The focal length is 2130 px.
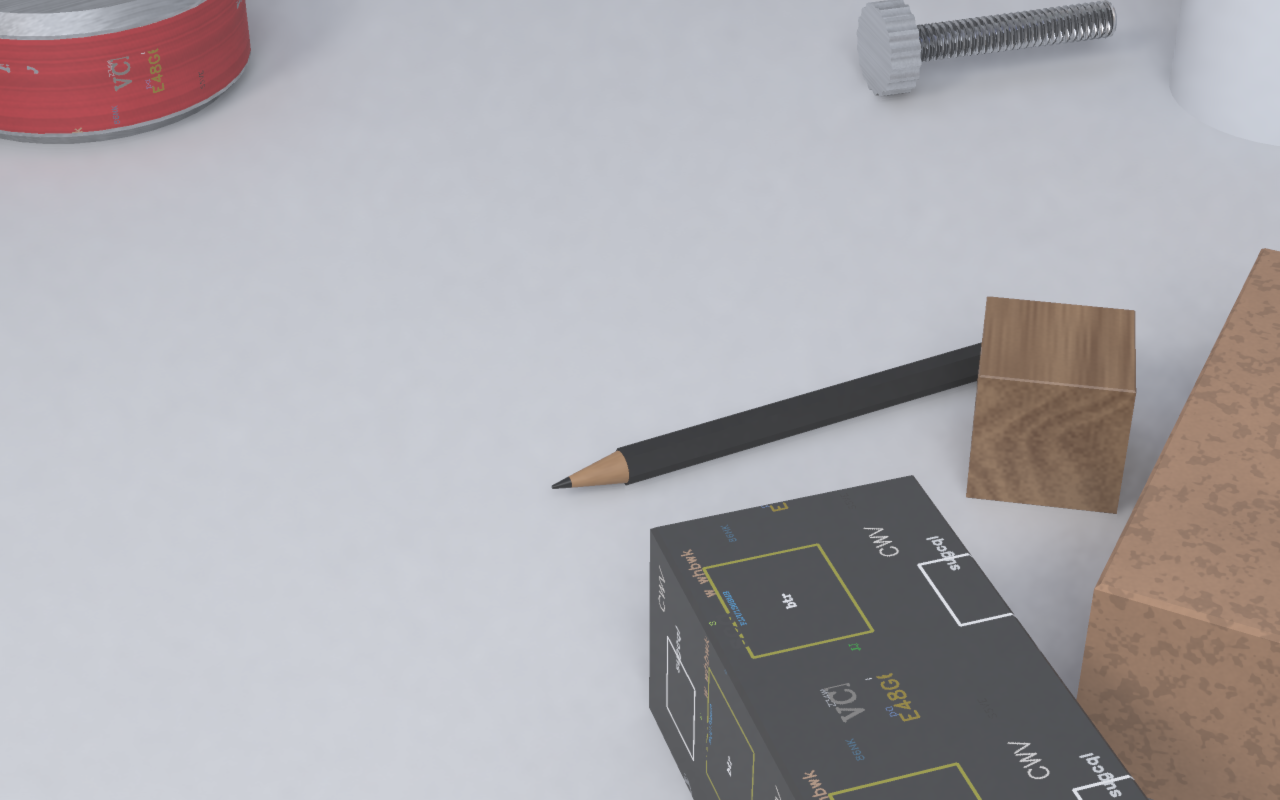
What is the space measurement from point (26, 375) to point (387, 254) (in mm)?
86

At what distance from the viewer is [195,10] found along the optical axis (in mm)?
525

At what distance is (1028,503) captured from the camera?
0.408 m

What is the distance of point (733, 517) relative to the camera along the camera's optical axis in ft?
1.117

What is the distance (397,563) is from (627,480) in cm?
4.8

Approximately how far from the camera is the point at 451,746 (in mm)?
355

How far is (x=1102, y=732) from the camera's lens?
0.341 meters

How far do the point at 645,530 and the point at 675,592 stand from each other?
0.234 ft

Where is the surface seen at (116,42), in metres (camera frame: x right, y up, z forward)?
(-0.126, 0.086, 0.514)

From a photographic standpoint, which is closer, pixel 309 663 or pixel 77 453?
pixel 309 663

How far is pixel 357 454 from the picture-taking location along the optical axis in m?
0.422

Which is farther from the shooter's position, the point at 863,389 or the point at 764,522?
the point at 863,389

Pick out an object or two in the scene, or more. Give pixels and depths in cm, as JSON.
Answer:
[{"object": "block", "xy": [1053, 404], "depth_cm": 39.5}, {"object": "pencil", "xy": [780, 420], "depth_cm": 42.2}]

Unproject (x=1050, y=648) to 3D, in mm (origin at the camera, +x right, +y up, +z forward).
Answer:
(72, -44, 375)

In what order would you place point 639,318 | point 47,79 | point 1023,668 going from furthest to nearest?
point 47,79 > point 639,318 > point 1023,668

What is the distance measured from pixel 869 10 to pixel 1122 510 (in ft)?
0.610

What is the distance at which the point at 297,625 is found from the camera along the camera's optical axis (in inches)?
14.95

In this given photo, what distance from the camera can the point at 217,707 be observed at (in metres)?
0.362
